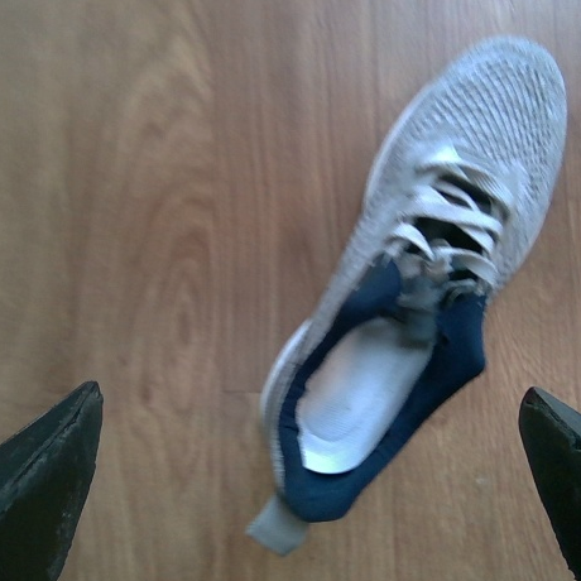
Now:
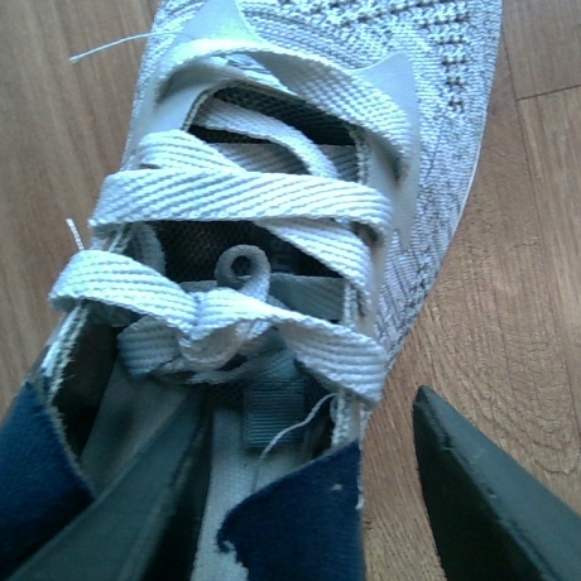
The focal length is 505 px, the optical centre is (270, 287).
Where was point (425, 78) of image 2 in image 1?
[522, 183]
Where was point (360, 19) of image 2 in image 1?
[500, 157]
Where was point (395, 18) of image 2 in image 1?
[514, 158]
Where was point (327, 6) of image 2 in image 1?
[488, 151]
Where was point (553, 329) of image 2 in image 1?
[570, 326]
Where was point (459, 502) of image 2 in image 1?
on the gripper
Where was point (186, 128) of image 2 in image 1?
[430, 186]
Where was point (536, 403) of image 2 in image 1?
[554, 366]
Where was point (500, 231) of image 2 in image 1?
[547, 267]
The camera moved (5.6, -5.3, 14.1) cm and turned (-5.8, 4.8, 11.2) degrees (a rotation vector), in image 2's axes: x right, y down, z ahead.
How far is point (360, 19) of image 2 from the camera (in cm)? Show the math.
Same point in image 1: (500, 157)
Lens distortion: small
Corrected for the turn = (500, 157) rotated by (5.8, -4.8, -11.2) degrees = (424, 67)
Parallax in x = 424 - 360 = 64 px
Pixels from centre = 424 - 270 = 154 px
Depth = (focal length * move right - pixels from centre * move ahead) / parallax = (505 * 5.6 - 154 * 14.1) / 64 = (2828 - 2171.4) / 64 = 656.6 / 64 = 10.3 cm
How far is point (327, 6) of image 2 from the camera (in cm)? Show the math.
Same point in image 1: (488, 151)
Lens distortion: small
Corrected for the turn = (488, 151) rotated by (5.8, -4.8, -11.2) degrees = (411, 63)
Parallax in x = 411 - 327 = 84 px
Pixels from centre = 411 - 270 = 141 px
Depth = (focal length * move right - pixels from centre * move ahead) / parallax = (505 * 5.6 - 141 * 14.1) / 84 = (2828 - 1988.1) / 84 = 839.9 / 84 = 10.0 cm
